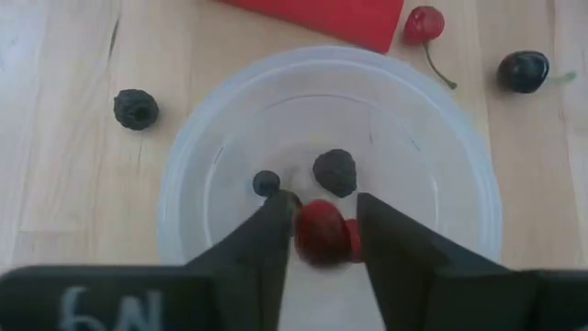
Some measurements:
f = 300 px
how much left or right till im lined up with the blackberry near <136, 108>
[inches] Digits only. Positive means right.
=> -3.9
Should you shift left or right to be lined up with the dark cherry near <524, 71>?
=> right
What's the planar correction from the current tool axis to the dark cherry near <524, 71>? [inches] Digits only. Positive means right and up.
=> (4.9, 1.9)
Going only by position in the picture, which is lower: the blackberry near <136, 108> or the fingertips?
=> The fingertips.
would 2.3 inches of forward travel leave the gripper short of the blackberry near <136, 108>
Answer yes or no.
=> Yes.
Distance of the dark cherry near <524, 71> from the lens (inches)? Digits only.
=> 6.9
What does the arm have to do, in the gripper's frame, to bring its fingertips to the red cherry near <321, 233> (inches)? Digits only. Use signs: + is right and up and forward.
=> (-0.1, 0.0, -0.4)
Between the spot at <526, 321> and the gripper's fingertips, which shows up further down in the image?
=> The spot at <526, 321>.
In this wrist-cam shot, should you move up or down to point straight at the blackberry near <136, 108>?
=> up
